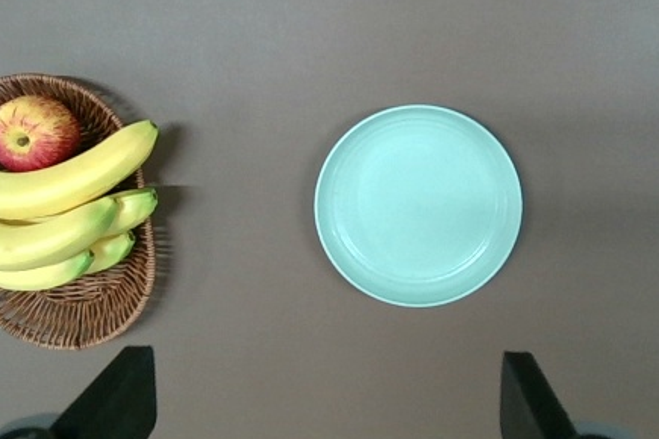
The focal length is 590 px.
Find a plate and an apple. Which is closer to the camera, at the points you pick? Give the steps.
Plate: pixel (417, 193), depth ≈ 58.2 cm
Apple: pixel (31, 132), depth ≈ 52.3 cm
Depths: 52.3 < 58.2
Closer: apple
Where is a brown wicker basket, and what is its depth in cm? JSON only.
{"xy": [84, 314], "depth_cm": 60.9}
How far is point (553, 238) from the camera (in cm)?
58.7
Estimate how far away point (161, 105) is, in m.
0.584
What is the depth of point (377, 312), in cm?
60.8
